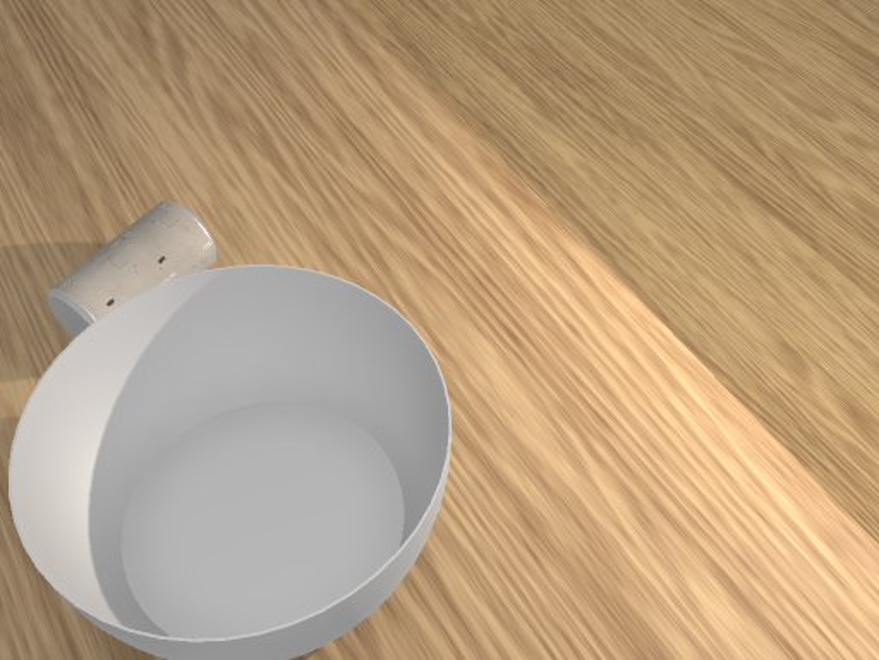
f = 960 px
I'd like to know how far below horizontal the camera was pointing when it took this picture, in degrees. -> 52°.
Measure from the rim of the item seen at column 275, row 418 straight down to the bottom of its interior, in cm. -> 11.5 centimeters.
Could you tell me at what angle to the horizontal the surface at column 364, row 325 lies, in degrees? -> 82°.
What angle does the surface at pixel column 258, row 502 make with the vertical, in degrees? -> 90°.
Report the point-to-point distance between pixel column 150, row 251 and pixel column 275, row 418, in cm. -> 16.4 centimeters.
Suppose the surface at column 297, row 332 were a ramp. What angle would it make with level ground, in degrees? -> 75°.
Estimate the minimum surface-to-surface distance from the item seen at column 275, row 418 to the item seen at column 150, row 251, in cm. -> 6.8 centimeters.
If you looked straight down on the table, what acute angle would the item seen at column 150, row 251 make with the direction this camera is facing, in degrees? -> 36°.
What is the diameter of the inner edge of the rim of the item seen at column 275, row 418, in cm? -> 25.3 centimeters.
